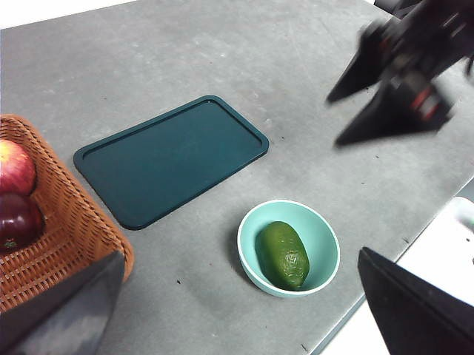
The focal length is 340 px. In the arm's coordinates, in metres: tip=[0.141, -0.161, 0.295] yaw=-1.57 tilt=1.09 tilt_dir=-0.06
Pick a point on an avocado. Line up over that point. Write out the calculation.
Avocado: pixel (281, 255)
Spot straight below the gripper: below the image
Error right in the image ≈ 0.071 m
Error up in the image ≈ 0.132 m
Image right, in the arm's axes = (cos(yaw), sin(yaw)) = (cos(-1.57), sin(-1.57)) = (0.001, -1.000)
Image up, in the arm's axes = (-sin(yaw), cos(yaw)) = (1.000, 0.001)
Move = error right · image right + error up · image up = 0.071 · (0.001, -1.000) + 0.132 · (1.000, 0.001) = (0.132, -0.071) m
Target = tip + move = (0.141, -0.161) + (0.132, -0.071) = (0.273, -0.232) m
Distance to move = √(0.132² + (-0.071)²) = 0.150 m
Lined up already (within 0.02 m)? 0.150 ≥ 0.02, so no
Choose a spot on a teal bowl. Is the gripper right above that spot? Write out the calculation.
Teal bowl: pixel (324, 235)
Spot straight below the gripper: below the image
Error right in the image ≈ 0.127 m
Error up in the image ≈ 0.164 m
Image right, in the arm's axes = (cos(yaw), sin(yaw)) = (cos(-1.57), sin(-1.57)) = (0.001, -1.000)
Image up, in the arm's axes = (-sin(yaw), cos(yaw)) = (1.000, 0.001)
Move = error right · image right + error up · image up = 0.127 · (0.001, -1.000) + 0.164 · (1.000, 0.001) = (0.164, -0.127) m
Target = tip + move = (0.141, -0.161) + (0.164, -0.127) = (0.305, -0.288) m
Distance to move = √(0.164² + (-0.127)²) = 0.207 m
Lined up (within 0.02 m)? 0.207 ≥ 0.02, so no
